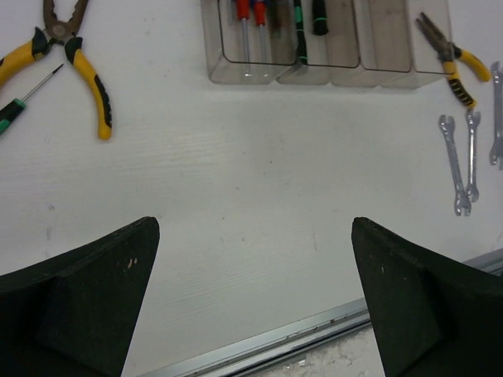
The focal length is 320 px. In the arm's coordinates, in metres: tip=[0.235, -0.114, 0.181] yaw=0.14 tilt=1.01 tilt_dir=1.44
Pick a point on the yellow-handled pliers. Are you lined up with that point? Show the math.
Yellow-handled pliers: at (61, 33)
Going straight down, the gripper lands at: (189, 215)
Gap right in the picture: about -0.115 m
Gap up in the picture: about 0.162 m
Picture right, in the arm's axes = (cos(yaw), sin(yaw)) = (cos(0.14), sin(0.14)) = (0.990, 0.140)
Picture up, in the arm's axes = (-sin(yaw), cos(yaw)) = (-0.140, 0.990)
Move = gap right * picture right + gap up * picture up = -0.115 * (0.990, 0.140) + 0.162 * (-0.140, 0.990) = (-0.137, 0.144) m
New position = tip + move = (0.235, -0.114) + (-0.137, 0.144) = (0.098, 0.030) m
Length of the move = sqrt((-0.137)^2 + 0.144^2) = 0.199 m
Lined up (within 0.02 m)? 0.199 >= 0.02, so no
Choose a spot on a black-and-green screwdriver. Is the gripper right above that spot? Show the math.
Black-and-green screwdriver: at (15, 108)
Going straight down, the gripper lands at: (189, 215)
Gap right in the picture: about -0.146 m
Gap up in the picture: about 0.091 m
Picture right, in the arm's axes = (cos(yaw), sin(yaw)) = (cos(0.14), sin(0.14)) = (0.990, 0.140)
Picture up, in the arm's axes = (-sin(yaw), cos(yaw)) = (-0.140, 0.990)
Move = gap right * picture right + gap up * picture up = -0.146 * (0.990, 0.140) + 0.091 * (-0.140, 0.990) = (-0.157, 0.070) m
New position = tip + move = (0.235, -0.114) + (-0.157, 0.070) = (0.078, -0.044) m
Length of the move = sqrt((-0.157)^2 + 0.070^2) = 0.172 m
Lined up (within 0.02 m)? 0.172 >= 0.02, so no
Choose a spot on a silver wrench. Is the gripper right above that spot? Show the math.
Silver wrench: at (446, 123)
Going straight down, the gripper lands at: (189, 215)
Gap right in the picture: about 0.378 m
Gap up in the picture: about 0.134 m
Picture right, in the arm's axes = (cos(yaw), sin(yaw)) = (cos(0.14), sin(0.14)) = (0.990, 0.140)
Picture up, in the arm's axes = (-sin(yaw), cos(yaw)) = (-0.140, 0.990)
Move = gap right * picture right + gap up * picture up = 0.378 * (0.990, 0.140) + 0.134 * (-0.140, 0.990) = (0.355, 0.186) m
New position = tip + move = (0.235, -0.114) + (0.355, 0.186) = (0.590, 0.072) m
Length of the move = sqrt(0.355^2 + 0.186^2) = 0.401 m
Lined up (within 0.02 m)? 0.401 >= 0.02, so no
